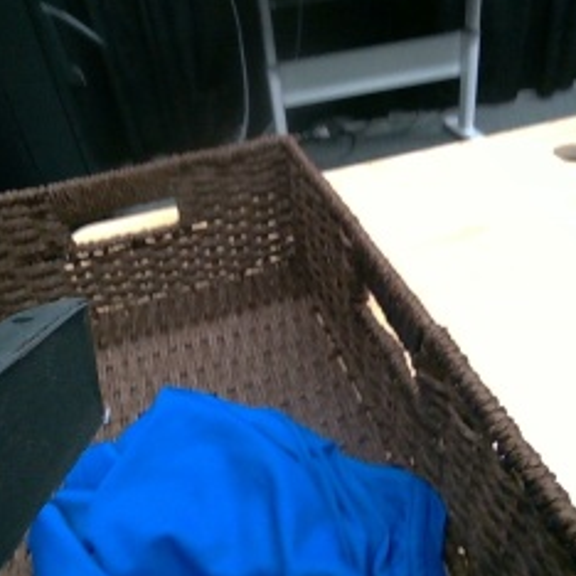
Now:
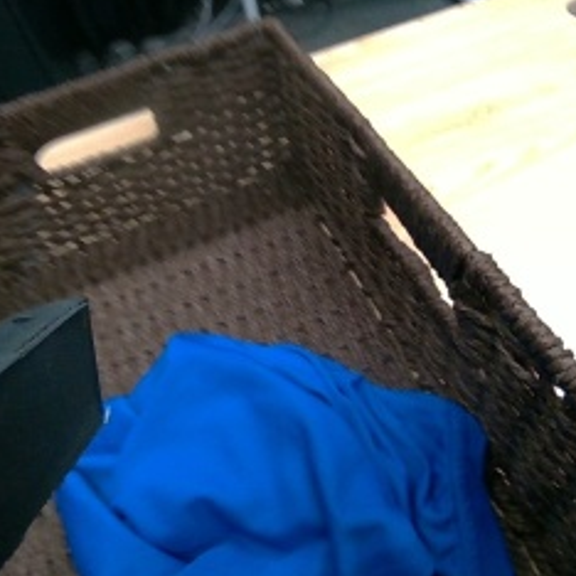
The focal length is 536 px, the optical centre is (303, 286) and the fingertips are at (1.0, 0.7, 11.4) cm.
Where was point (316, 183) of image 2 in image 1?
[314, 276]
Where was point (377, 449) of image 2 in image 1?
[341, 511]
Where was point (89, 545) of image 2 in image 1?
[55, 575]
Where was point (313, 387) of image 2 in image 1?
[286, 445]
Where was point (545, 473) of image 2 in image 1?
[491, 538]
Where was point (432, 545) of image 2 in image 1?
out of view
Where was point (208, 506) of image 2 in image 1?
[172, 546]
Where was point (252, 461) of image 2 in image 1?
[220, 507]
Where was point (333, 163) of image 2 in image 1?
[328, 256]
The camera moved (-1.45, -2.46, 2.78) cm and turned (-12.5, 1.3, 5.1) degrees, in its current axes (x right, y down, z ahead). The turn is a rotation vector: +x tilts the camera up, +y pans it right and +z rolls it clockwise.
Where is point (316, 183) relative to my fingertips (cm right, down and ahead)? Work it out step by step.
Same point in image 1: (314, 276)
Lens distortion: small
Corrected for the turn = (314, 276) rotated by (12.5, -1.3, -5.1) degrees = (296, 156)
Shift in y = 156 - 183 = -27 px
Pixels from centre = 156 - 286 = -130 px
Depth = (focal length × move down - pixels from centre × move ahead) / shift = (536 × (-2.46) - (-130) × 2.78) / (-27) = (-1318.56 - (-361.4)) / (-27) = -957.16 / (-27) = 35.5 cm
Right of the camera = (x - centre x) × depth / focal length = (316 - 303) × 35.5 / 536 = 0.9 cm
Down from the camera = (y - centre y) × depth / focal length = (183 - 286) × 35.5 / 536 = -6.8 cm
Offset = (right, down, depth) - fingertips = (0.9, -6.8, 35.5) - (1.0, 0.7, 11.4) = (-0.1, -7.5, 24.1) cm
Between the fingers? no
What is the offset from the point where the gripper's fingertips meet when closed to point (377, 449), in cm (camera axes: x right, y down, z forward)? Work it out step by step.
Same point in image 1: (341, 511)
Lens distortion: small
Corrected for the turn = (341, 511) rotated by (12.5, -1.3, -5.1) degrees = (340, 380)
Shift in y = 380 - 449 = -69 px
Pixels from centre = 380 - 286 = 94 px
Depth = (focal length × move down - pixels from centre × move ahead) / shift = (536 × (-2.46) - 94 × 2.78) / (-69) = (-1318.56 - 261.32) / (-69) = -1579.88 / (-69) = 22.9 cm
Right of the camera = (x - centre x) × depth / focal length = (377 - 303) × 22.9 / 536 = 3.2 cm
Down from the camera = (y - centre y) × depth / focal length = (449 - 286) × 22.9 / 536 = 7.0 cm
Offset = (right, down, depth) - fingertips = (3.2, 7.0, 22.9) - (1.0, 0.7, 11.4) = (2.2, 6.3, 11.5) cm
Between the fingers? no
